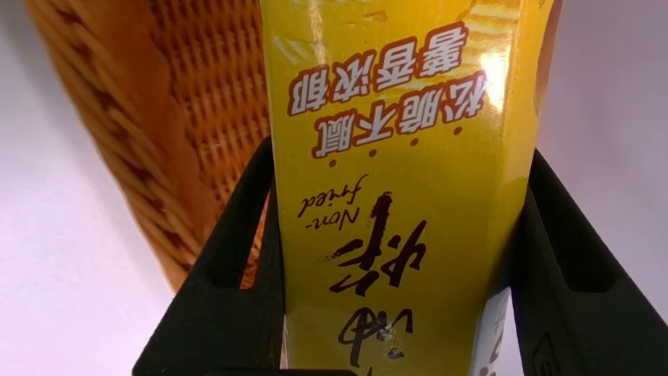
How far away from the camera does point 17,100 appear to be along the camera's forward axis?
203 mm

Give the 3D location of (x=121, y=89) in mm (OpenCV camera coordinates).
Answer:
(-61, -28, 135)

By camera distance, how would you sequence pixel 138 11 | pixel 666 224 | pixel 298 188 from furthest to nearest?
1. pixel 666 224
2. pixel 138 11
3. pixel 298 188

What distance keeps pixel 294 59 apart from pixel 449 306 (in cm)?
5.9

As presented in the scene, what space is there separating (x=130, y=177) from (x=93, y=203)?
0.344 feet

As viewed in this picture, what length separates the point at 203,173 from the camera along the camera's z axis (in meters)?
0.239

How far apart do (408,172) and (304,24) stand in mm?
32

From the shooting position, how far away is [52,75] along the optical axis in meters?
0.208

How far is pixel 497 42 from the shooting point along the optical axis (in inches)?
3.00

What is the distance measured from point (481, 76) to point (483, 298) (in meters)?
0.046

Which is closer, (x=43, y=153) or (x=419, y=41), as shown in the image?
(x=419, y=41)

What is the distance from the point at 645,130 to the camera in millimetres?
253

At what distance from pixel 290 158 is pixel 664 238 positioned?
28.3 centimetres

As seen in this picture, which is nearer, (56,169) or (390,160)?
(390,160)

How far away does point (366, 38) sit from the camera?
0.078 m

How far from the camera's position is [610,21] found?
23.8 cm

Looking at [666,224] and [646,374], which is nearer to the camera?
[646,374]

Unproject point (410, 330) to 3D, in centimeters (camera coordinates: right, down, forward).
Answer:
(1.6, 3.1, 10.2)

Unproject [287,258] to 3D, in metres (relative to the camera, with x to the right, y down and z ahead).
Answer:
(-0.009, 0.014, 0.098)

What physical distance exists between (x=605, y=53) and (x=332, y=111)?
9.07 inches

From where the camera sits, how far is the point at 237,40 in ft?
0.764

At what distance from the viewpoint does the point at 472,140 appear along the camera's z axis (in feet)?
0.273

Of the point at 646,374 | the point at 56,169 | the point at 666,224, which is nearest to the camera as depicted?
the point at 646,374
